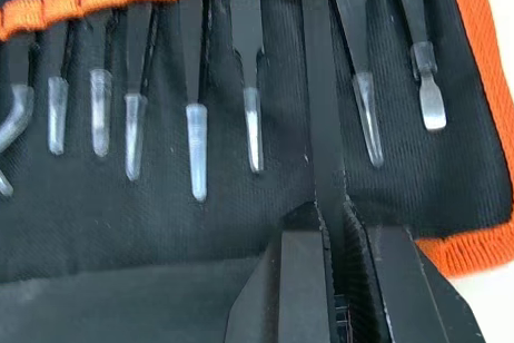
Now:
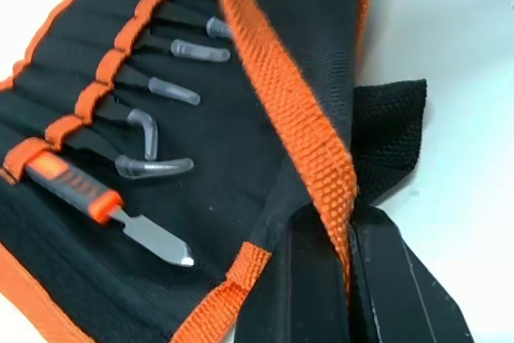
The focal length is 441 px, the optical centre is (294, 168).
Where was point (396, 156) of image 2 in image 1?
moved
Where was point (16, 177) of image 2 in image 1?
out of view
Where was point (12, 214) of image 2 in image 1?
out of view
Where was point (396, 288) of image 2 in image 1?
on the gripper
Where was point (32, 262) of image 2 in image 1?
out of view
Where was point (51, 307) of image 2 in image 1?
out of view
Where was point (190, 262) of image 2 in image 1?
out of view
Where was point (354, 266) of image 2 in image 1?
on the gripper
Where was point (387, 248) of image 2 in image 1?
on the gripper
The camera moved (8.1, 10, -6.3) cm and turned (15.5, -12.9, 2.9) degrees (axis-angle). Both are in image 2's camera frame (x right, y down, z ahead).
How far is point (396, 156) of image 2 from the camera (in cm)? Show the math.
Same point in image 1: it moved, so can't triangulate
Estimated depth ≈ 11.0 cm
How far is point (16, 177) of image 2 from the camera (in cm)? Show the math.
Same point in image 1: out of view, so can't triangulate
Estimated depth ≈ 13.6 cm
